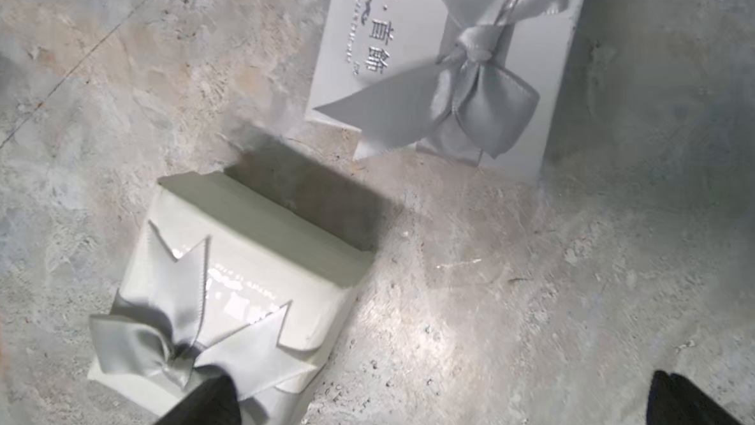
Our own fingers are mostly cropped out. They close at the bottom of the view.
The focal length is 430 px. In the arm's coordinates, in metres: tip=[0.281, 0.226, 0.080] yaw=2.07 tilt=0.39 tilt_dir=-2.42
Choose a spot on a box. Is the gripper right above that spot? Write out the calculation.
Box: pixel (391, 31)
Where the gripper would land: (454, 277)
Gap right in the picture ≈ -0.021 m
Gap up in the picture ≈ 0.085 m
Picture right, in the arm's axes = (cos(yaw), sin(yaw)) = (cos(2.07), sin(2.07)) = (-0.479, 0.878)
Picture up, in the arm's axes = (-sin(yaw), cos(yaw)) = (-0.878, -0.479)
Move = gap right × picture right + gap up × picture up = -0.021 × (-0.479, 0.878) + 0.085 × (-0.878, -0.479) = (-0.065, -0.059) m
New position = tip + move = (0.281, 0.226) + (-0.065, -0.059) = (0.216, 0.167) m
Distance to move = √((-0.065)² + (-0.059)²) = 0.088 m
Lined up (within 0.02 m)? 0.088 ≥ 0.02, so no
